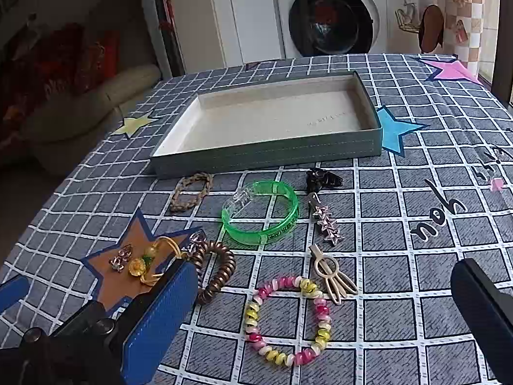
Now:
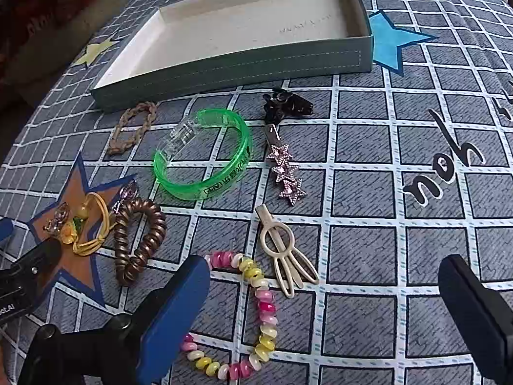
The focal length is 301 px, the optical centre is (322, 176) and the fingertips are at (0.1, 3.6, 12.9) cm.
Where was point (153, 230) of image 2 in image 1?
[224, 265]
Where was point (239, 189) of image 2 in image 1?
[292, 237]
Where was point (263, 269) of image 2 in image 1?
[318, 286]
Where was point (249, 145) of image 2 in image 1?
[298, 207]
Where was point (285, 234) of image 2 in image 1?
[332, 263]
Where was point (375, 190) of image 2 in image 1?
[391, 233]
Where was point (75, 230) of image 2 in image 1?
[145, 266]
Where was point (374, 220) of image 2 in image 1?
[392, 252]
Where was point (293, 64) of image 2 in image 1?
[322, 150]
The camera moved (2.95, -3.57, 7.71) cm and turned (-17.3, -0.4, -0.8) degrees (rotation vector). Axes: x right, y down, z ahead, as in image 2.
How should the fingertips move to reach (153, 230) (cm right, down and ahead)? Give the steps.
Same point in image 1: (224, 265)
Lens distortion: too large to triangulate
Depth by eye ≈ 16.6 cm
Right of the camera ≈ -10.7 cm
Down from the camera ≈ 3.4 cm
From the fingertips = (right, down, depth) − fingertips = (-10.7, 3.4, 16.6) − (0.1, 3.6, 12.9) = (-10.8, -0.2, 3.7) cm
Between the fingers? no
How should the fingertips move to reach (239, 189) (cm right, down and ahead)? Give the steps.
Same point in image 1: (292, 237)
Lens distortion: small
Without the rotation = (292, 237) rotated by (17.3, 0.4, 0.8) degrees = (294, 145)
Parallax in x = 294 − 239 = 55 px
Pixels from centre = 294 − 322 = -28 px
Depth = (focal length × move right − pixels from centre × move ahead) / parallax = (301 × 2.95 − (-28) × 7.71) / 55 = (887.95 − (-215.88)) / 55 = 1103.83 / 55 = 20.1 cm
Right of the camera ≈ -5.7 cm
Down from the camera ≈ 0.9 cm
From the fingertips = (right, down, depth) − fingertips = (-5.7, 0.9, 20.1) − (0.1, 3.6, 12.9) = (-5.8, -2.7, 7.2) cm
Between the fingers? no
